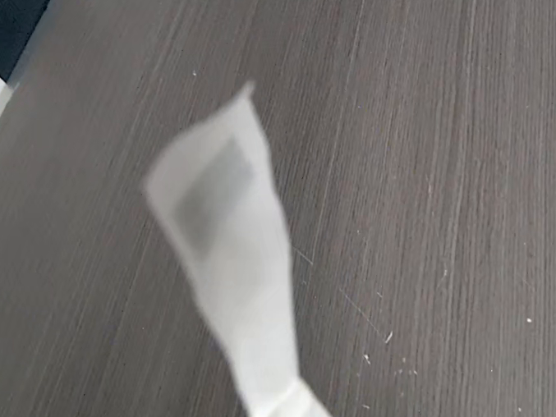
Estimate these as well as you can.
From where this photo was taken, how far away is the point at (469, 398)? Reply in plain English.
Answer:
I'd estimate 31.0 centimetres.
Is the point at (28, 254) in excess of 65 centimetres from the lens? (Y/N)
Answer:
N.
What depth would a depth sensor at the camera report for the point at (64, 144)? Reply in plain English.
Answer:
Approximately 48.3 centimetres.
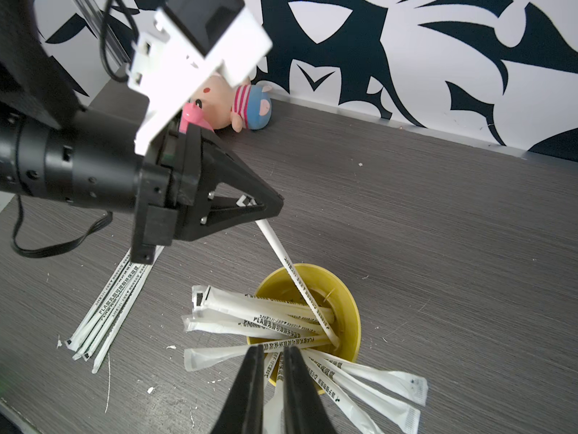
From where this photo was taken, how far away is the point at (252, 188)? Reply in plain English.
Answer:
I'd estimate 17.9 centimetres.
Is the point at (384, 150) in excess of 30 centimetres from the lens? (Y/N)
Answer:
Y.
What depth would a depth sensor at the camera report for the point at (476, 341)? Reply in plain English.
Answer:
Approximately 36.2 centimetres.
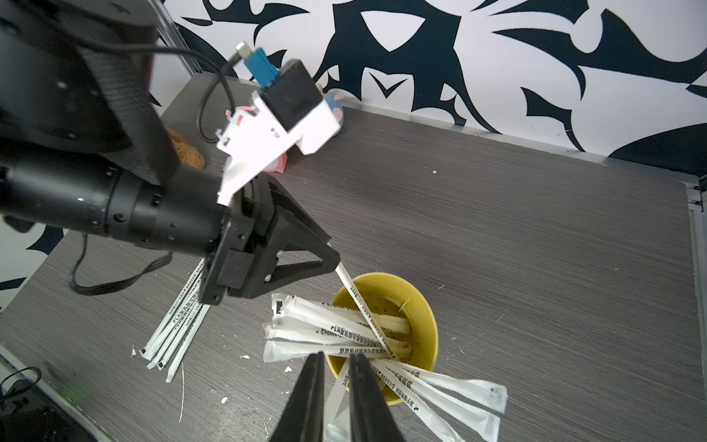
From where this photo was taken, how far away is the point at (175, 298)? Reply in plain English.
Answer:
I'd estimate 44.6 centimetres.
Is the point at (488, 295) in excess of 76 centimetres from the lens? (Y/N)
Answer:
N.
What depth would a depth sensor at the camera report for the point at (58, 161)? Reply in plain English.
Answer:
Approximately 12.4 centimetres.
